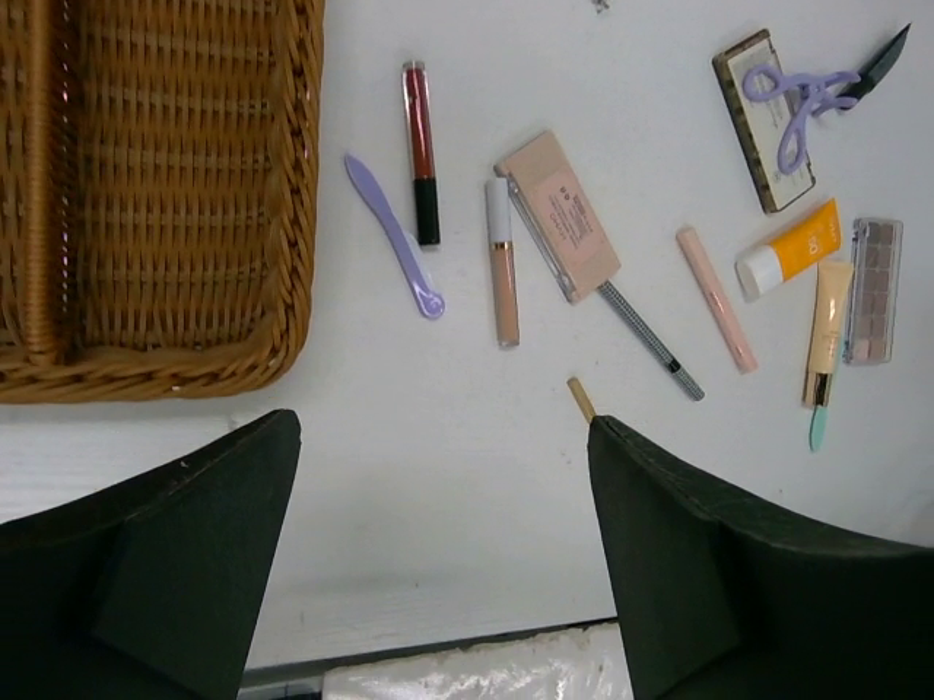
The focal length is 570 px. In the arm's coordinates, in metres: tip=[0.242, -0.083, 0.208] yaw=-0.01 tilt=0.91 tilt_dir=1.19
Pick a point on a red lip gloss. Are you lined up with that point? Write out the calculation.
Red lip gloss: pixel (413, 72)
Where the gripper would land if lowered vertically: (308, 371)
Error right in the picture ~ 0.056 m
Error up in the picture ~ 0.171 m
Picture right, in the arm's axes = (cos(yaw), sin(yaw)) = (cos(-0.01), sin(-0.01)) = (1.000, -0.010)
Picture up, in the arm's axes = (-sin(yaw), cos(yaw)) = (0.010, 1.000)
Move = error right * picture right + error up * picture up = 0.056 * (1.000, -0.010) + 0.171 * (0.010, 1.000) = (0.058, 0.170) m
Target = tip + move = (0.242, -0.083) + (0.058, 0.170) = (0.300, 0.087) m
Length of the move = sqrt(0.058**2 + 0.170**2) = 0.180 m
Lined up (within 0.02 m)? 0.180 >= 0.02, so no
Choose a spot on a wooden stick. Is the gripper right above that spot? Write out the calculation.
Wooden stick: pixel (575, 385)
Where the gripper would land if lowered vertically: (308, 371)
Error right in the picture ~ 0.177 m
Error up in the picture ~ -0.014 m
Picture right, in the arm's axes = (cos(yaw), sin(yaw)) = (cos(-0.01), sin(-0.01)) = (1.000, -0.010)
Picture up, in the arm's axes = (-sin(yaw), cos(yaw)) = (0.010, 1.000)
Move = error right * picture right + error up * picture up = 0.177 * (1.000, -0.010) + (-0.014) * (0.010, 1.000) = (0.177, -0.016) m
Target = tip + move = (0.242, -0.083) + (0.177, -0.016) = (0.419, -0.099) m
Length of the move = sqrt(0.177**2 + (-0.016)**2) = 0.178 m
Lined up (within 0.02 m)? 0.178 >= 0.02, so no
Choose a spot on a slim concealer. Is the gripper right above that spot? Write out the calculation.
Slim concealer: pixel (498, 188)
Where the gripper would land if lowered vertically: (308, 371)
Error right in the picture ~ 0.110 m
Error up in the picture ~ 0.109 m
Picture right, in the arm's axes = (cos(yaw), sin(yaw)) = (cos(-0.01), sin(-0.01)) = (1.000, -0.010)
Picture up, in the arm's axes = (-sin(yaw), cos(yaw)) = (0.010, 1.000)
Move = error right * picture right + error up * picture up = 0.110 * (1.000, -0.010) + 0.109 * (0.010, 1.000) = (0.111, 0.108) m
Target = tip + move = (0.242, -0.083) + (0.111, 0.108) = (0.353, 0.025) m
Length of the move = sqrt(0.111**2 + 0.108**2) = 0.155 m
Lined up (within 0.02 m)? 0.155 >= 0.02, so no
